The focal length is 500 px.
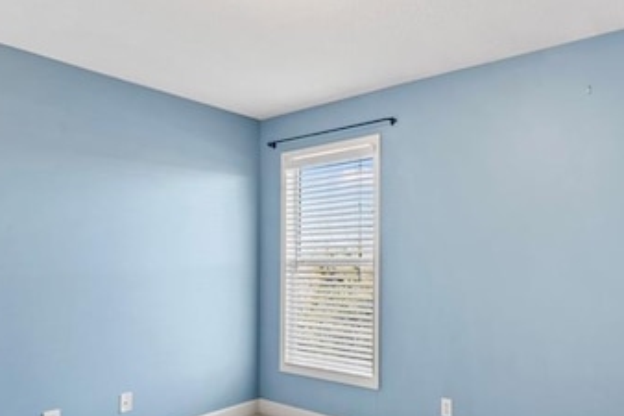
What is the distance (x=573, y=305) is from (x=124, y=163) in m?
2.94

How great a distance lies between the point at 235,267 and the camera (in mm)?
4153

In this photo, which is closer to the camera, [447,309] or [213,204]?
[447,309]

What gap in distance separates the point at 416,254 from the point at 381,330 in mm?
595

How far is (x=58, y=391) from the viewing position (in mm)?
3136

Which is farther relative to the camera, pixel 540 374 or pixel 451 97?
pixel 451 97

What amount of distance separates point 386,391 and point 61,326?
2.05m

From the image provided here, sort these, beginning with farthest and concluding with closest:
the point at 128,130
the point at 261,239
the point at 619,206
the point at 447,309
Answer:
the point at 261,239
the point at 128,130
the point at 447,309
the point at 619,206

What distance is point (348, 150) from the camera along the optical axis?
3.73 metres

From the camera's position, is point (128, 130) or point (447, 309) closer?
point (447, 309)

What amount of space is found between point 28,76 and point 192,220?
4.27ft

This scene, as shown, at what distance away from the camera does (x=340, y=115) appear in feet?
12.5

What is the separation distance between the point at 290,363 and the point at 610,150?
2.74 metres

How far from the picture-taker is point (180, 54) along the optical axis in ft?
10.3

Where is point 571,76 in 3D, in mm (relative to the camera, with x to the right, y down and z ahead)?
(1420, -712, 2622)

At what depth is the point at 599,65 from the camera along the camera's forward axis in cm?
252

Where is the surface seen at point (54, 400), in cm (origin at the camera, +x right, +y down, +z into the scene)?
(-149, 115, 312)

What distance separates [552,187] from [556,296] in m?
0.60

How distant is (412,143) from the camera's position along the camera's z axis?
3.33m

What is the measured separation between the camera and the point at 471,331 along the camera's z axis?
2892 millimetres

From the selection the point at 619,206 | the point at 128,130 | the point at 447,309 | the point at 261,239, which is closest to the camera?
the point at 619,206

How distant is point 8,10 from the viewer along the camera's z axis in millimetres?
2721

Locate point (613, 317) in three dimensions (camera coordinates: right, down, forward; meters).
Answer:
(1.55, 0.56, 2.32)
